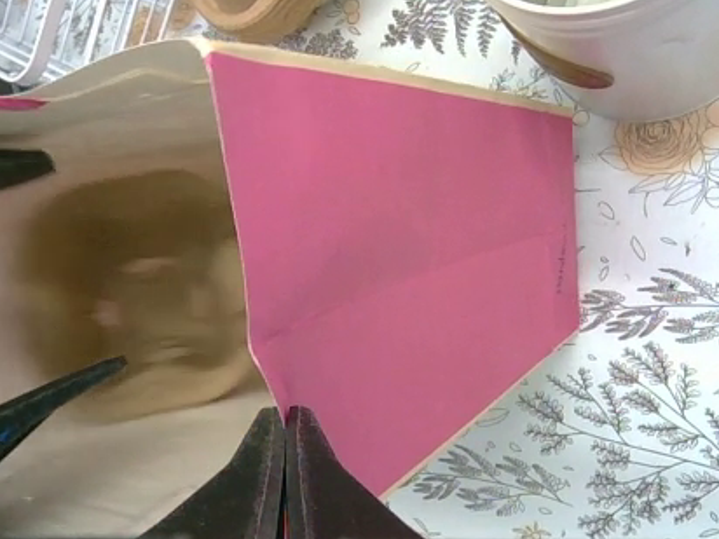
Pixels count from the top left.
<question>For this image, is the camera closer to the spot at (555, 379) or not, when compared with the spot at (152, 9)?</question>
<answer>Yes</answer>
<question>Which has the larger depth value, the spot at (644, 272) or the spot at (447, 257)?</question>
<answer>The spot at (644, 272)</answer>
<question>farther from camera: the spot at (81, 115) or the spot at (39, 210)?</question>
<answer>The spot at (39, 210)</answer>
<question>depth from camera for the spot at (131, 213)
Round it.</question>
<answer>0.31 m</answer>
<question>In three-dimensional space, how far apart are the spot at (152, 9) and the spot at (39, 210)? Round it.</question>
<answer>0.29 m</answer>
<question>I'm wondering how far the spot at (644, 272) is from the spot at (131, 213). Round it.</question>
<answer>0.25 m</answer>
